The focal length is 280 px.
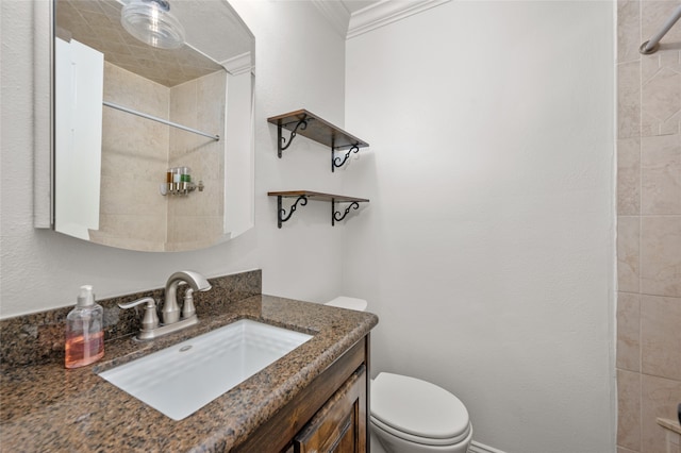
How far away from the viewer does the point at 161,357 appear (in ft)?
2.29

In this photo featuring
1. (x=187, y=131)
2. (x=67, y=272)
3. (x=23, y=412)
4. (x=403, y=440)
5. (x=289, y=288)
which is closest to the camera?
(x=23, y=412)

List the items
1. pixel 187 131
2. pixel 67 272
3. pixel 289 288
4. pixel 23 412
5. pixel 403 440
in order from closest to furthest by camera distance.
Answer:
1. pixel 23 412
2. pixel 67 272
3. pixel 187 131
4. pixel 403 440
5. pixel 289 288

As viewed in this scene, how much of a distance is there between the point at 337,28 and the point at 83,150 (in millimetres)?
1579

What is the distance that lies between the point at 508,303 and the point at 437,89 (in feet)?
3.82

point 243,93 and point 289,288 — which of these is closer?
point 243,93

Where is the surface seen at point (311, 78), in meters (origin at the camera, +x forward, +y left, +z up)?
(1.51, 0.16, 0.81)

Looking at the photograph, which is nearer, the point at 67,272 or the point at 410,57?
the point at 67,272

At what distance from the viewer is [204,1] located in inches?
36.9

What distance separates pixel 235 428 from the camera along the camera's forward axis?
415 mm

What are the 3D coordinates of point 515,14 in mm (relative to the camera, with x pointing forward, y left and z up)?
(1334, -839, 1018)

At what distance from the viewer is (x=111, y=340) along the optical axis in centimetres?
71

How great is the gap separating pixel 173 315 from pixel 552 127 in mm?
1673

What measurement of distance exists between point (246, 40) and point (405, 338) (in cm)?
163

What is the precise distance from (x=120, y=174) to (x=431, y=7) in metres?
1.70

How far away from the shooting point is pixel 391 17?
1626 mm

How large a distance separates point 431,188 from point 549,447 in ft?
4.34

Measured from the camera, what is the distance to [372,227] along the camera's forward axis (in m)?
1.70

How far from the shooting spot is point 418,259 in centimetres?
156

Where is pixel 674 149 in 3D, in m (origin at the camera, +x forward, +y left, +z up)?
(1.06, -1.27, 0.29)

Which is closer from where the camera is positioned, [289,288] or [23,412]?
[23,412]

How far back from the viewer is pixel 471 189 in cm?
143

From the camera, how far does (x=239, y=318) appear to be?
909 millimetres
